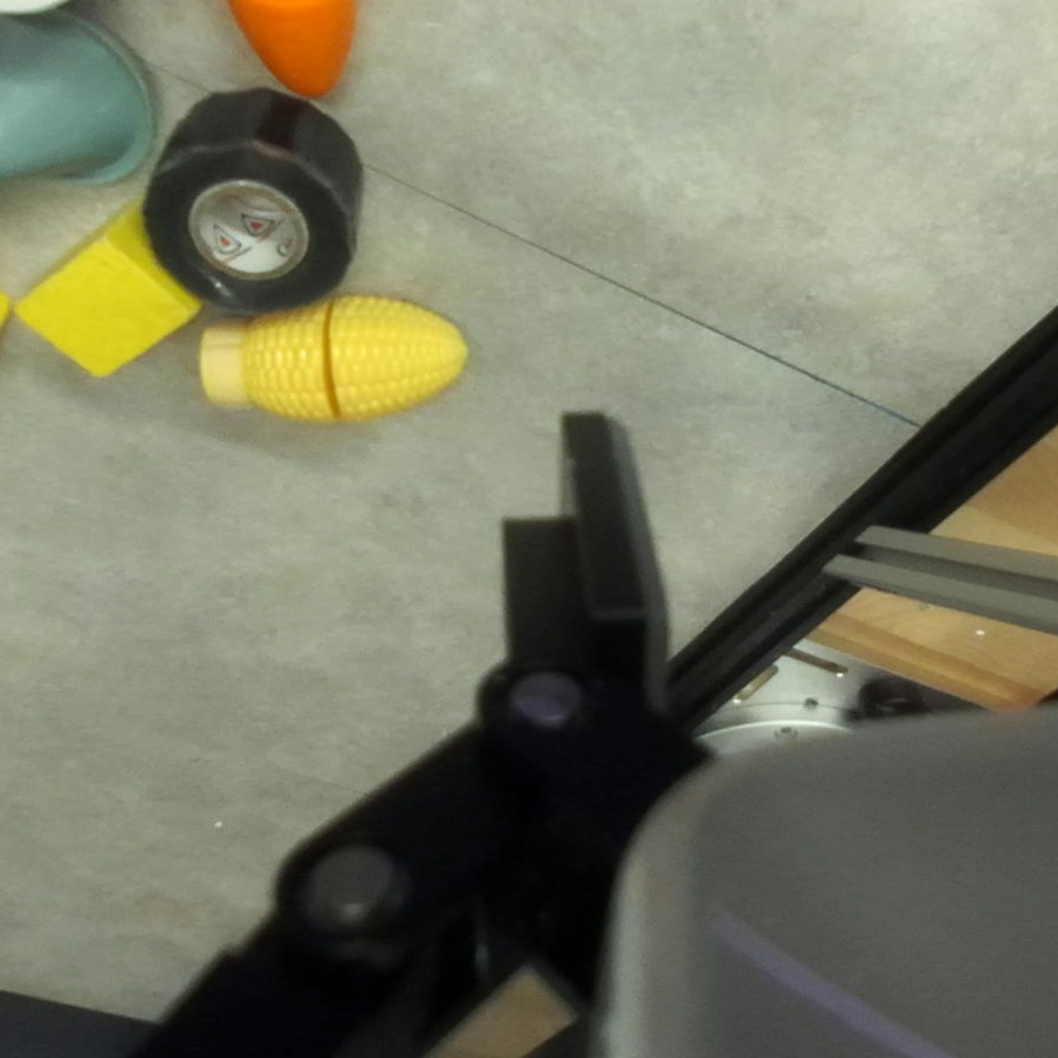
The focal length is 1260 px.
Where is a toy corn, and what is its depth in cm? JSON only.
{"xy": [338, 357], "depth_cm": 36.2}
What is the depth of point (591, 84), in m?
0.34
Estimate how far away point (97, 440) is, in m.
0.43
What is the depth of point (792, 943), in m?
0.07
